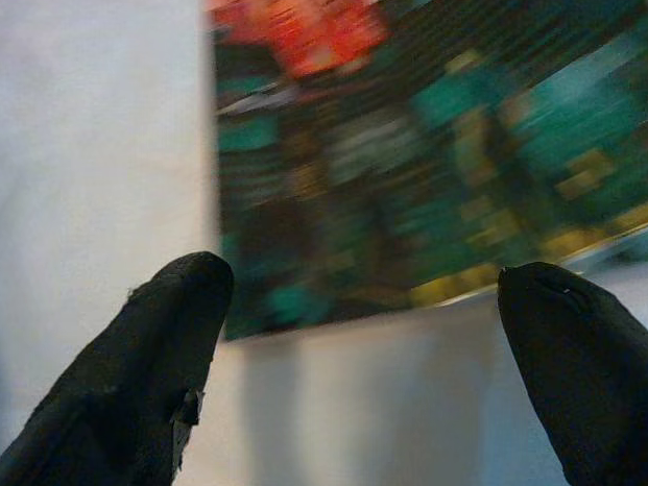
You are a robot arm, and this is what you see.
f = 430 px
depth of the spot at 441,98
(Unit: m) ~0.13 meters.
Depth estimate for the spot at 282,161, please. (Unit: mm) ~149 millimeters.
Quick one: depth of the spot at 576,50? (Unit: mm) ~118 millimeters.
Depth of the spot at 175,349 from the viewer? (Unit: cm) ~7 centimeters.
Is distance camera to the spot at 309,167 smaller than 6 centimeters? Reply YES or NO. NO.
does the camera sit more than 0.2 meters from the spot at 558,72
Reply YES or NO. NO.
